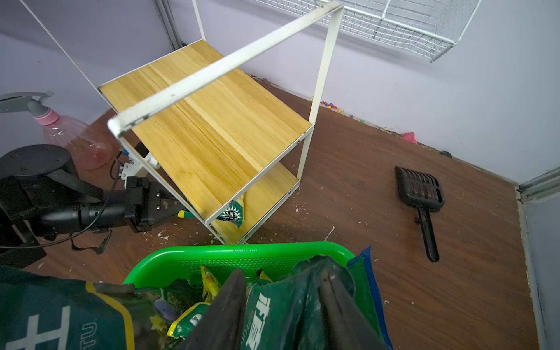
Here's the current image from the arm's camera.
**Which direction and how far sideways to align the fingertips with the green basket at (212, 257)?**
Probably 11.4 cm left.

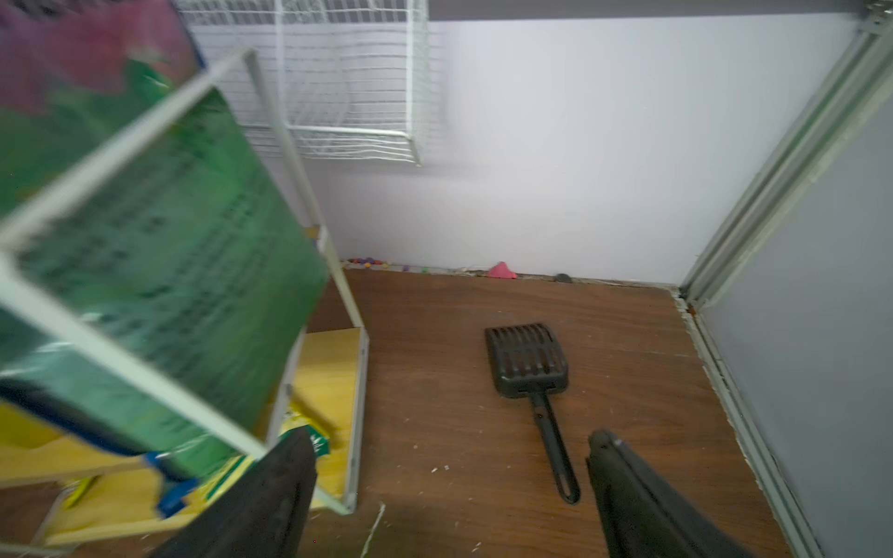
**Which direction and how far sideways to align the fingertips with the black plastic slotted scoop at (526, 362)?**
Probably 10.0 cm right.

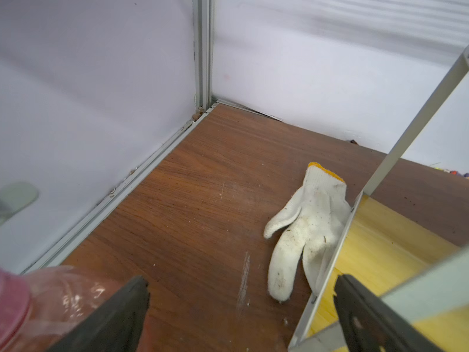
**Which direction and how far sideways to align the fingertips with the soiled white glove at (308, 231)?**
Probably 8.5 cm right.

